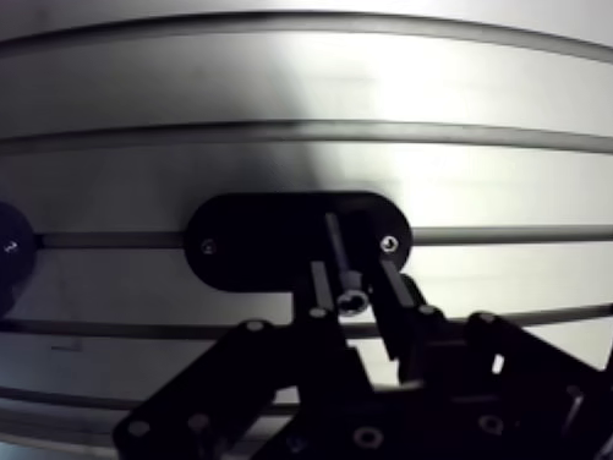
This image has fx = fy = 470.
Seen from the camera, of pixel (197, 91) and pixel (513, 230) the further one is pixel (513, 230).
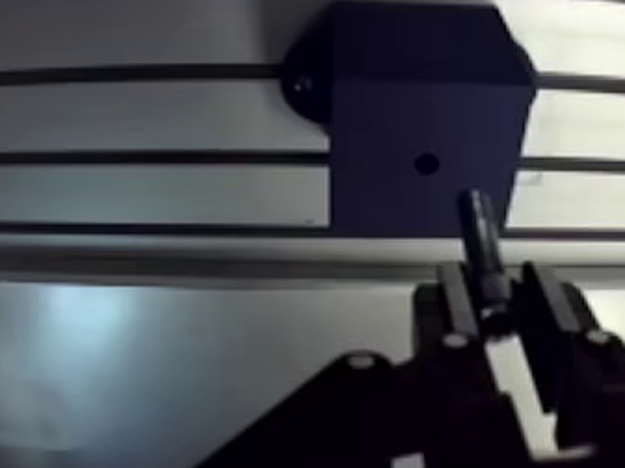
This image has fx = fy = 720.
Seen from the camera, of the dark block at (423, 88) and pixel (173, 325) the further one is pixel (173, 325).
